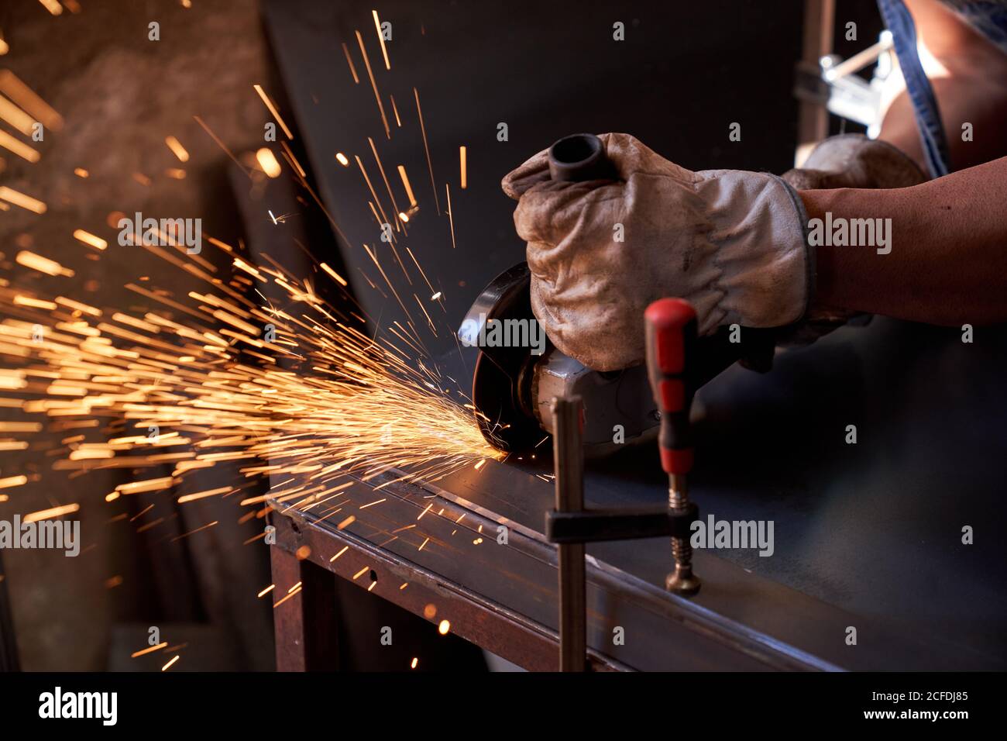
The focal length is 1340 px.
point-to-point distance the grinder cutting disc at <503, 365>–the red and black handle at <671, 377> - 182 mm.
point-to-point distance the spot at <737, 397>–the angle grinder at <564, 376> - 244 mm.
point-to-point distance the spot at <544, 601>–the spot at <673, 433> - 143 mm.
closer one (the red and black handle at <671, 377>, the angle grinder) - The red and black handle.
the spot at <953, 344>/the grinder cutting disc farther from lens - The spot at <953, 344>.
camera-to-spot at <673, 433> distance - 746 mm.
